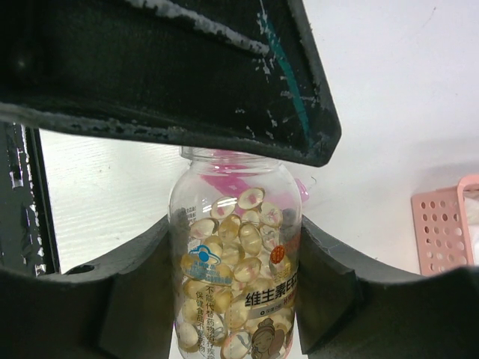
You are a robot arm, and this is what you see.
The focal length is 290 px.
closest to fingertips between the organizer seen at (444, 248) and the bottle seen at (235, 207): the bottle
